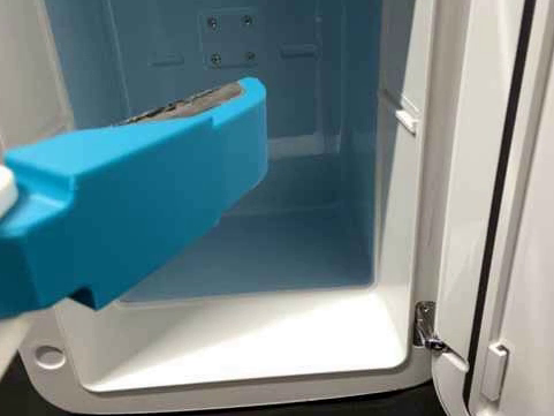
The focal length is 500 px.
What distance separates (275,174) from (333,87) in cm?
10.2

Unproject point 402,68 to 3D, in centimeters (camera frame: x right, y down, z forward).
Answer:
(7.0, -7.8, 27.9)

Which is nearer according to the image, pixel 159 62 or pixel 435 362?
pixel 435 362

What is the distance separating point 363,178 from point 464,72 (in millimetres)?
177

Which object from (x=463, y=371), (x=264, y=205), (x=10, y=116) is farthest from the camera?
(x=264, y=205)

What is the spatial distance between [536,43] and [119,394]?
307 millimetres

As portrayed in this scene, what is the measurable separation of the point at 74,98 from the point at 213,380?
207 millimetres

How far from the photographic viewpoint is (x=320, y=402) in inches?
13.68

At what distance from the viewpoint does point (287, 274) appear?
16.55 inches

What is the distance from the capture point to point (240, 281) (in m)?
0.415

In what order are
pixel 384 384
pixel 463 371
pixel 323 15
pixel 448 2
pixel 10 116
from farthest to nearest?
pixel 323 15
pixel 384 384
pixel 463 371
pixel 10 116
pixel 448 2

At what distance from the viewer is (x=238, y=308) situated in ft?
1.273

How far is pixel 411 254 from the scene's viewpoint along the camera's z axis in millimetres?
296

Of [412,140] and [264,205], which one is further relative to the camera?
[264,205]

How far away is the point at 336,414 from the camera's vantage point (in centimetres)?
33.9

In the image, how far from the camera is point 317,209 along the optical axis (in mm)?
508

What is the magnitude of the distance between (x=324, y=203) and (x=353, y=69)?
0.482 ft

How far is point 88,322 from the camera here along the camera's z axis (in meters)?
0.340

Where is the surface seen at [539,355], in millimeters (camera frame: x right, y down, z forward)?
(126, 70, 248)

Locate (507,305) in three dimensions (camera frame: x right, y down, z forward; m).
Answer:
(0.115, 0.049, 0.257)

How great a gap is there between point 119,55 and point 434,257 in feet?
1.007

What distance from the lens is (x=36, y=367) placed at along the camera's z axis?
0.318 meters

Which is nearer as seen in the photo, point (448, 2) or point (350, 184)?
point (448, 2)
